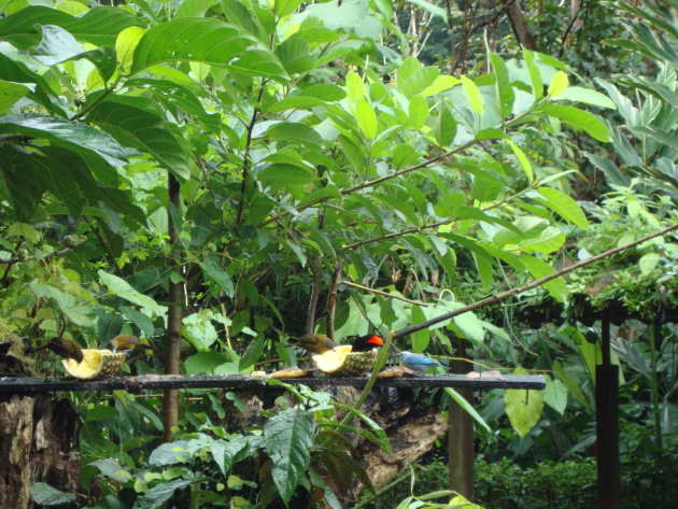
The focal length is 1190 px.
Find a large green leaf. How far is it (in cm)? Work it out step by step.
Position in the image: (191, 42)
Endpoints: (135, 50), (251, 37)
Size in pixels = √((251 - 135)² + (50 - 37)²) = 117 px
Actual size ≈ 22.7 cm
Distance = focal length × actual size / size in pixels = 1190 × 22.7 / 117 = 230.9 cm
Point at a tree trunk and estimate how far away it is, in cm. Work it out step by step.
Position in the image: (173, 317)
Endpoints: (169, 440), (173, 175)
Size in pixels = √((173 - 169)² + (440 - 175)²) = 265 px
Actual size ≈ 77.9 cm
Distance = focal length × actual size / size in pixels = 1190 × 77.9 / 265 = 349.8 cm
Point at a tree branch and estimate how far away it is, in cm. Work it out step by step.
Position in the image: (248, 155)
Endpoints: (237, 224), (262, 80)
Size in pixels = √((262 - 237)² + (224 - 80)²) = 146 px
Actual size ≈ 38.0 cm
Distance = focal length × actual size / size in pixels = 1190 × 38.0 / 146 = 309.7 cm
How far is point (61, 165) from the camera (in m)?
2.459
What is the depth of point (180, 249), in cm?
344.5
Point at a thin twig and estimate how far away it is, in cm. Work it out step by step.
Position in the image: (378, 180)
Endpoints: (257, 225), (477, 141)
Size in pixels = √((477 - 257)² + (225 - 141)²) = 235 px
Actual size ≈ 60.6 cm
Distance = focal length × actual size / size in pixels = 1190 × 60.6 / 235 = 306.9 cm
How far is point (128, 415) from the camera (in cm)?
366.3
